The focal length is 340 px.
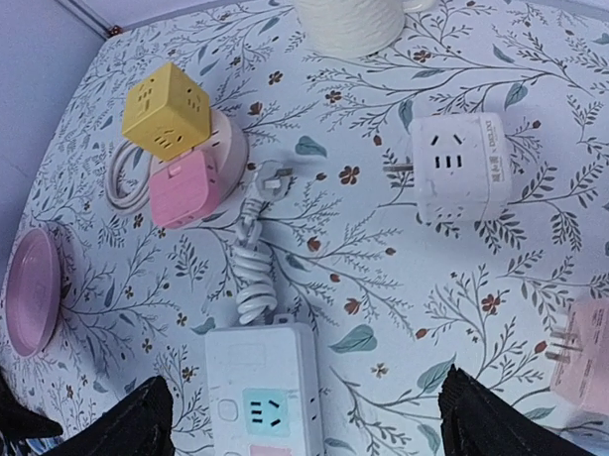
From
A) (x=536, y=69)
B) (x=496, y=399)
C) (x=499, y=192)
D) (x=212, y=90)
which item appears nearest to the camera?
(x=496, y=399)

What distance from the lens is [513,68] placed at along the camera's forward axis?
0.750 ft

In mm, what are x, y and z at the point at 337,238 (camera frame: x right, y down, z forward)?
(25, 8, 252)

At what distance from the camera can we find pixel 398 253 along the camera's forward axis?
0.759 feet

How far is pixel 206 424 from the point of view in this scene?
9.84 inches

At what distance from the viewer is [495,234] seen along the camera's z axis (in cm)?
20.8

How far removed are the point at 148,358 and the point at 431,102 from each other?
1.137ft

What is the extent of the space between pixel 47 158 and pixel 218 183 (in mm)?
491

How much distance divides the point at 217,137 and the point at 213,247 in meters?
0.098

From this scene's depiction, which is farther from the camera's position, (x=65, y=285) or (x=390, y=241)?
(x=65, y=285)

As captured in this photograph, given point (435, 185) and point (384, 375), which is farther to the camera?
point (384, 375)

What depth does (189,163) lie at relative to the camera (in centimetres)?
26.7

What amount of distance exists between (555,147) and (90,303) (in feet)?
1.615

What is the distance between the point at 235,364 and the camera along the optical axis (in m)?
0.222

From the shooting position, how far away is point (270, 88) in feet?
1.047

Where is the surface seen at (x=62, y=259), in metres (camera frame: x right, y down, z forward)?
(-0.342, 0.045, 0.394)

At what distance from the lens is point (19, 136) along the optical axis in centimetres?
50.0

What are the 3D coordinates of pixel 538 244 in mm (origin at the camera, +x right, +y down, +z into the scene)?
(160, 12, 194)

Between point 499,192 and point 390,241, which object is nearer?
point 499,192

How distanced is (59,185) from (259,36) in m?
0.398

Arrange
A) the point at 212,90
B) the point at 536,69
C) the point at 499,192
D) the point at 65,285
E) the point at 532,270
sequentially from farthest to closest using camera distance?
the point at 65,285 > the point at 212,90 > the point at 536,69 > the point at 532,270 > the point at 499,192

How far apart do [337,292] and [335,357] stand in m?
0.047

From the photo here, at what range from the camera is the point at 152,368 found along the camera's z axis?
0.939ft
